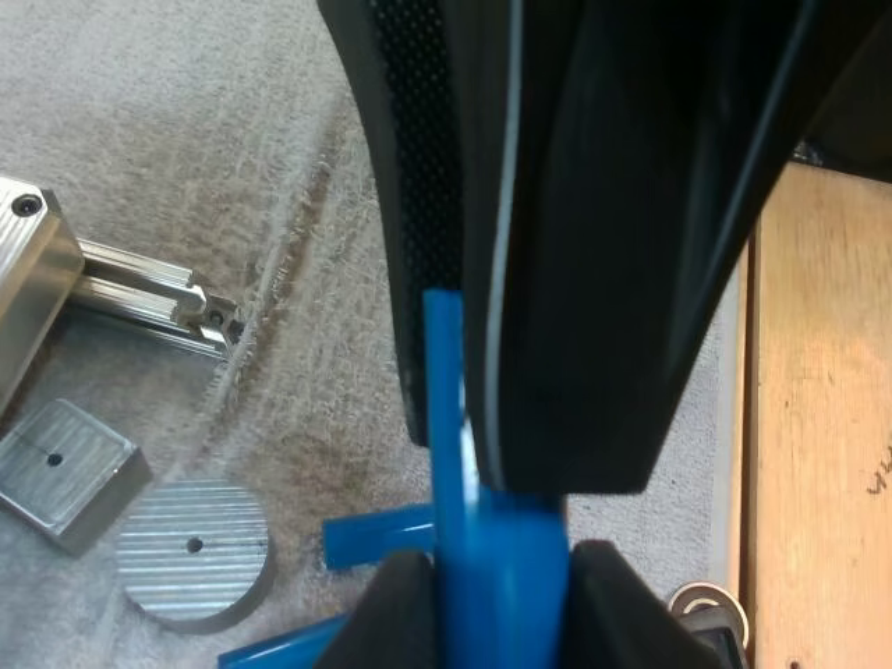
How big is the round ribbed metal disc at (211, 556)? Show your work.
True span ≈ 4.7 cm
Edges: (117, 556), (271, 556)
Span in pixels = 271 − 117 = 154 px
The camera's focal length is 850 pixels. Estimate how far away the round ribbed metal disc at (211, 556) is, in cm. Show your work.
Distance from the camera = focal length × true span / span in pixels = 850 × 4.7 / 154 = 25.9 cm
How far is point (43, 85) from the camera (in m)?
0.388
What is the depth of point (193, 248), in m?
0.356
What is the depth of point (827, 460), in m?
0.339
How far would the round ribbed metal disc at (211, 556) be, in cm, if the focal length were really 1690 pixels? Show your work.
Distance from the camera = focal length × true span / span in pixels = 1690 × 4.7 / 154 = 51.6 cm
